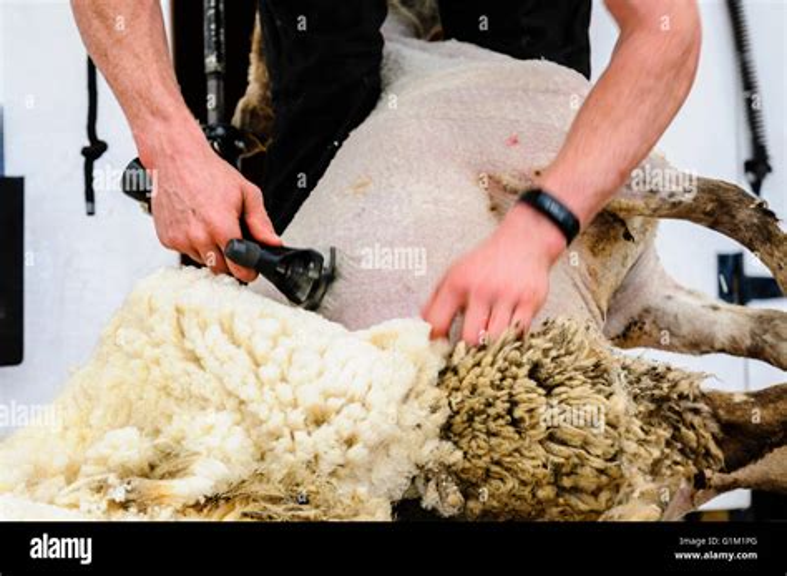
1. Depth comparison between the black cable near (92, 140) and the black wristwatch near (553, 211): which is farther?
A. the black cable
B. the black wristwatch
A. the black cable
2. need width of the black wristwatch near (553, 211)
0.02 meters.
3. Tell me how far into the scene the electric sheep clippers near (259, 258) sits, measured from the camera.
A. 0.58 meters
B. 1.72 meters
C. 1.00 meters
B. 1.72 meters
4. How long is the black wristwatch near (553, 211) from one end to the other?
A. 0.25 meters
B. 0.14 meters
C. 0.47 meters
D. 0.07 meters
D. 0.07 meters
